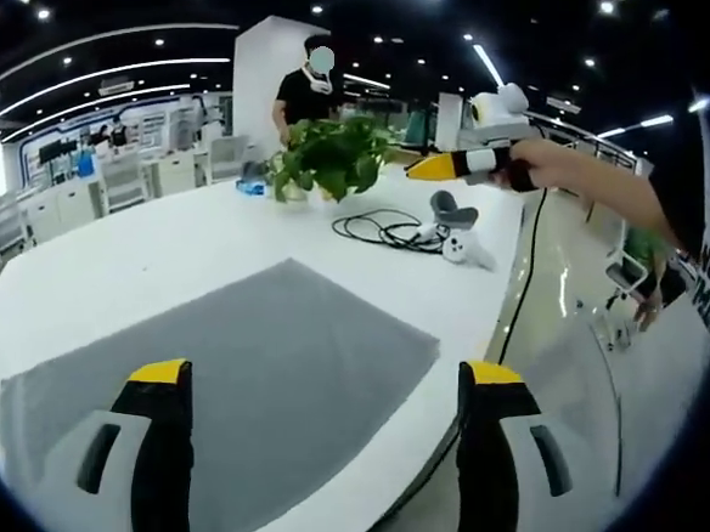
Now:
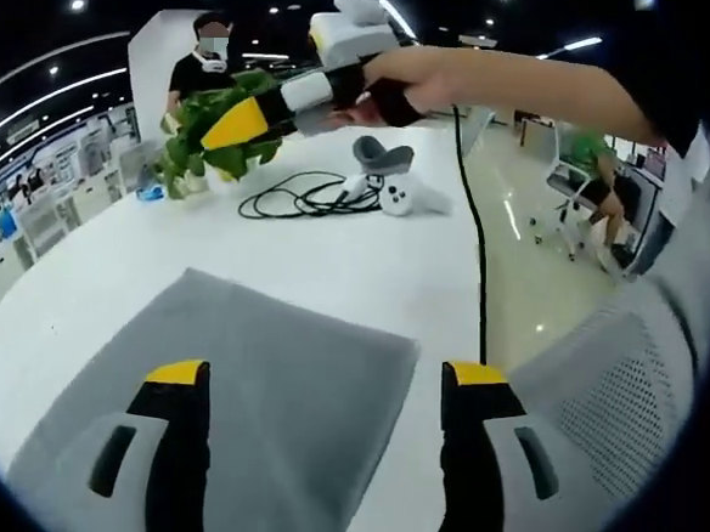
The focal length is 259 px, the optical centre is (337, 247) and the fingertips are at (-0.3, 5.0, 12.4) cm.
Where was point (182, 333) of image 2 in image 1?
[282, 302]
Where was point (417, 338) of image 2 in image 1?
[441, 339]
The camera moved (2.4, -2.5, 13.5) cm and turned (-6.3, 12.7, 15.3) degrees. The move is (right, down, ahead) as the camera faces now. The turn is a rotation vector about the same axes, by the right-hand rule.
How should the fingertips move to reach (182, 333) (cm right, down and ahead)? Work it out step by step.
Match in image 1: (282, 302)
Lens distortion: too large to triangulate
Depth ≈ 25.1 cm
Right of the camera ≈ -18.0 cm
Down from the camera ≈ 10.0 cm
From the fingertips = (right, down, depth) - fingertips = (-18.0, 10.0, 25.1) - (-0.3, 5.0, 12.4) = (-17.7, 5.0, 12.7) cm
Between the fingers? no
